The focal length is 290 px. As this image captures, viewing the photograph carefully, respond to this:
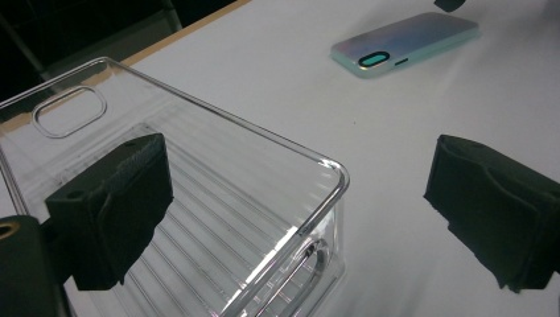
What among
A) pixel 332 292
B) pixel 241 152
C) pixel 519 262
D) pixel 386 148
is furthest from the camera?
pixel 241 152

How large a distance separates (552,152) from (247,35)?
378mm

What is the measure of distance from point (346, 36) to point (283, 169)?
0.24 metres

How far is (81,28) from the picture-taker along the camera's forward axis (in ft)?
4.70

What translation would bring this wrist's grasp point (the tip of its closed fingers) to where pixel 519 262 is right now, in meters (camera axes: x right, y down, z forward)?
(0.041, 0.016, -0.051)

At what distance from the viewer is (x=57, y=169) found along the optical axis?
0.799 ft

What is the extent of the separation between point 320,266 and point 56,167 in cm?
24.2

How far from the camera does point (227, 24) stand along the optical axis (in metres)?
0.48

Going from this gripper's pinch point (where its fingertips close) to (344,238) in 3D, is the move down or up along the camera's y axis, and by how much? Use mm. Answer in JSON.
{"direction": "down", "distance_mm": 41}

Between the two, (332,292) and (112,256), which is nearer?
(112,256)

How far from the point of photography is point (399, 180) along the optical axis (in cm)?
19.0

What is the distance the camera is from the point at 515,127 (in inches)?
8.08

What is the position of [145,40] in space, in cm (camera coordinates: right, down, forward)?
(-78.3, -69.5, 167.6)

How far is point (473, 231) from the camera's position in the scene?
0.07 meters

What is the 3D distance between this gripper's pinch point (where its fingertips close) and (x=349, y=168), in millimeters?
101

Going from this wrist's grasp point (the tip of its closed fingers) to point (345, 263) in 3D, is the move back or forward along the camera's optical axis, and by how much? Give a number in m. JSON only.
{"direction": "forward", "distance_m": 0.044}

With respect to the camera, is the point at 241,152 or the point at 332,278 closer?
the point at 332,278

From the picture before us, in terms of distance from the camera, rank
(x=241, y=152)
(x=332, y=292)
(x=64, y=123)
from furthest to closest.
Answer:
(x=64, y=123) > (x=241, y=152) > (x=332, y=292)

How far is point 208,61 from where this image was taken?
1.255 feet

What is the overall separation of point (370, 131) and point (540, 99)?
133 mm

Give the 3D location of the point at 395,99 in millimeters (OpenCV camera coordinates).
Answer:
(103, -52, 252)

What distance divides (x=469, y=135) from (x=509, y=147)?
0.02 m

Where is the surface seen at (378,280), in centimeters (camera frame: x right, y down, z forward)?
(5.1, 6.3, 14.7)

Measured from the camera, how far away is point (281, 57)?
0.35m

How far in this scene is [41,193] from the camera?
0.24 meters

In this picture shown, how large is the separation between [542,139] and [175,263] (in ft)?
0.84

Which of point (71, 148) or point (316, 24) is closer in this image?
point (71, 148)
